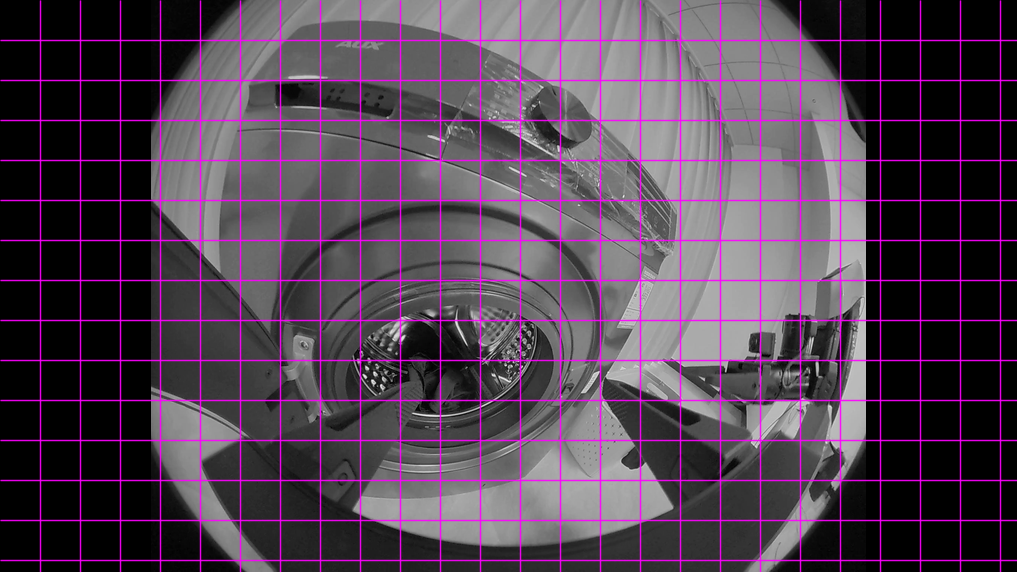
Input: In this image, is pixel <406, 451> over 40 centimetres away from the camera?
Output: Nope.
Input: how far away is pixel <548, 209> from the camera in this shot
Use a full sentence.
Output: In this image, the depth of pixel <548, 209> is roughly 17.3 centimetres.
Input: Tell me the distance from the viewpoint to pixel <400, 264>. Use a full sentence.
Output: In camera coordinates, pixel <400, 264> has a depth of 15.3 centimetres.
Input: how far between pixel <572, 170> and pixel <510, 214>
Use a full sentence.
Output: The distance separating pixel <572, 170> and pixel <510, 214> is roughly 7.3 centimetres.
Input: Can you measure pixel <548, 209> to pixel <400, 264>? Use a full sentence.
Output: The estimated distance from pixel <400, 264> to pixel <548, 209> is 14.3 centimetres.
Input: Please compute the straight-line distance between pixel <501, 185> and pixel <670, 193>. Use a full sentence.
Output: Measured point to point, pixel <501, 185> and pixel <670, 193> are 124.7 centimetres apart.
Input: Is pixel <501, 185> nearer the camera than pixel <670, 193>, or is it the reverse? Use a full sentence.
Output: For pixel <501, 185> versus pixel <670, 193>, closer to the camera is pixel <501, 185>.
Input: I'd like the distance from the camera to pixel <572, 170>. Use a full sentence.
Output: Seen from the camera, pixel <572, 170> lies at a depth of 15.8 centimetres.
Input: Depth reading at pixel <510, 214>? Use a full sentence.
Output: The range from the camera to pixel <510, 214> is 16.5 centimetres.
